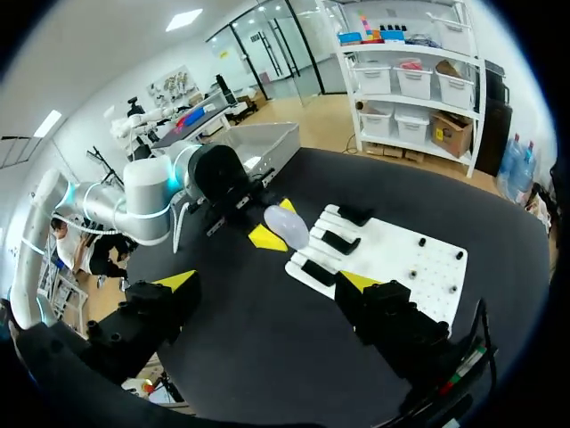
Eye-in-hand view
Give the depth of the spot at pixel 131,197 relative to the camera.
A. 28.8 centimeters
B. 49.5 centimeters
C. 85.0 centimeters
A. 28.8 centimeters
Give the depth of the spot at pixel 405,182 relative to the camera.
A. 56.7 centimeters
B. 33.2 centimeters
B. 33.2 centimeters
Give the depth of the spot at pixel 199,118 relative to the camera.
A. 183.1 centimeters
B. 109.5 centimeters
A. 183.1 centimeters
